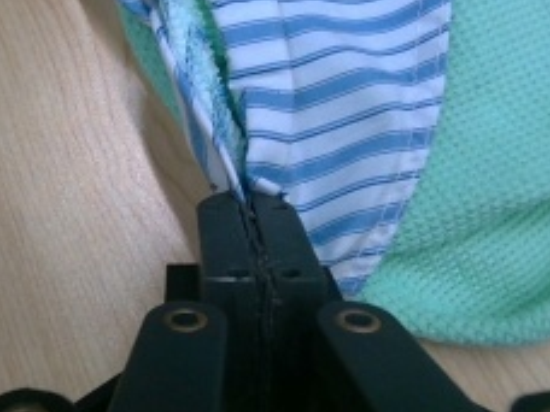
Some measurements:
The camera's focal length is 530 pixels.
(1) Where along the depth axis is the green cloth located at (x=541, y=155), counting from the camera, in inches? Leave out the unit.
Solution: 5.6
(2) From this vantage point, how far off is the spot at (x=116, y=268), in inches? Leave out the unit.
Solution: 4.5
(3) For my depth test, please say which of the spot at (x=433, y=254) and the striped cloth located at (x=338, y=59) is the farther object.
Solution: spot at (x=433, y=254)
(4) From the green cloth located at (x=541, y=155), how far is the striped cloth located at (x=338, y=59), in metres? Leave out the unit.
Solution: 0.066
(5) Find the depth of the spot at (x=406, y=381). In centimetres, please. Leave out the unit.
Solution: 6.2
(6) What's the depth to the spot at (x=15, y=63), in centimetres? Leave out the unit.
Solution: 12.1
